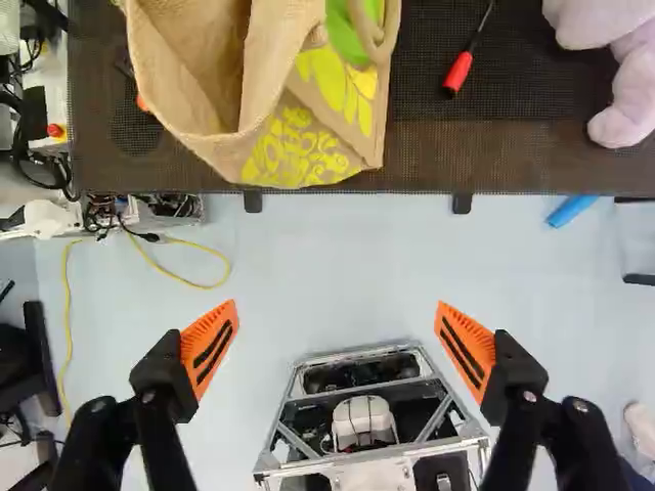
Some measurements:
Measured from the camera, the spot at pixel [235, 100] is 22.8 centimetres away.
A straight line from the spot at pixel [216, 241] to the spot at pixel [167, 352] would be 106.0 centimetres long.
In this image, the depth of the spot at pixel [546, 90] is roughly 39.3 centimetres.
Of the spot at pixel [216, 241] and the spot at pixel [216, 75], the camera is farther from the spot at pixel [216, 241].
